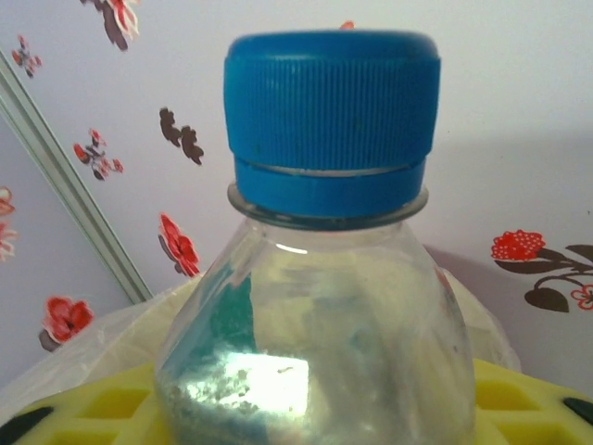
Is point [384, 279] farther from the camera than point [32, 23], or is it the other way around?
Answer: Looks like point [32, 23].
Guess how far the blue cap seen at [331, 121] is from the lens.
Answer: Roughly 5.9 cm.
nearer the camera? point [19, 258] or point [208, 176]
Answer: Pretty sure it's point [208, 176].
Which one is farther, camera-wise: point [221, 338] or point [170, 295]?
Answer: Point [170, 295], it's more distant.
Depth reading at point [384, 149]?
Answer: Its depth is about 6.3 cm.
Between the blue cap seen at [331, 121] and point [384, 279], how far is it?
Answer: That's roughly 3.4 cm.
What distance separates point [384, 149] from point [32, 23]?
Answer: My estimate is 52.5 cm.
